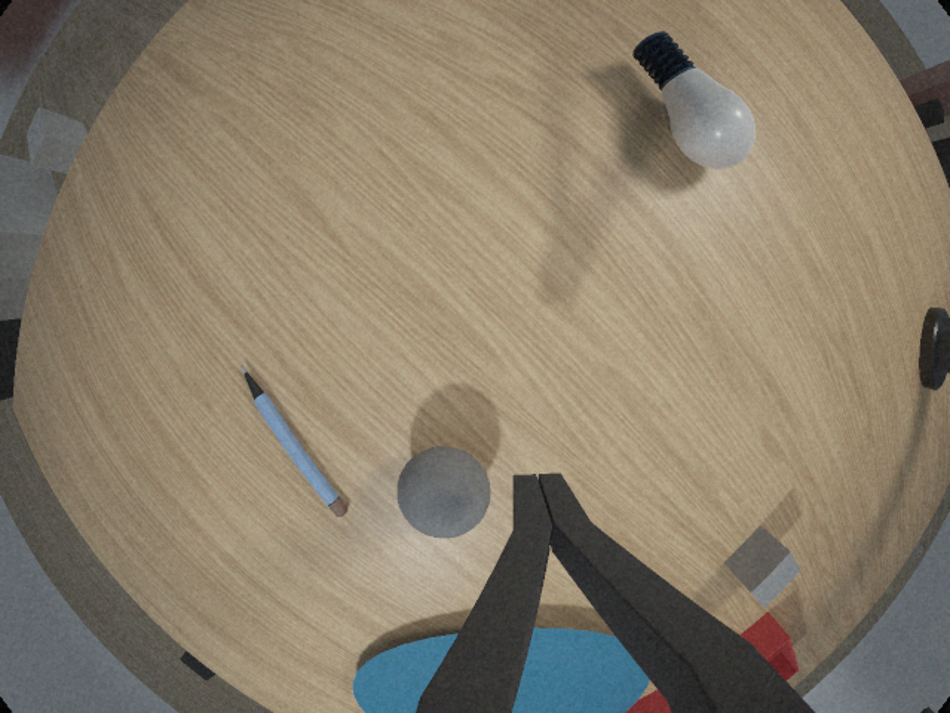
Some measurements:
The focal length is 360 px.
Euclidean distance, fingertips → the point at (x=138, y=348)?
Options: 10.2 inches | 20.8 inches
10.2 inches
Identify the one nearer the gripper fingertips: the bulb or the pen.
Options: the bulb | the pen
the pen
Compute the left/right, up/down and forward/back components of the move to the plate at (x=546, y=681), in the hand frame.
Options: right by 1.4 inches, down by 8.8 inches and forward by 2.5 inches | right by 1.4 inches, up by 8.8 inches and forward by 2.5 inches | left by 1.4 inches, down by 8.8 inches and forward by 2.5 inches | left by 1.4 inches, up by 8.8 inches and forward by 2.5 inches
right by 1.4 inches, down by 8.8 inches and forward by 2.5 inches
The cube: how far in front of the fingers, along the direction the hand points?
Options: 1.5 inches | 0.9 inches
1.5 inches
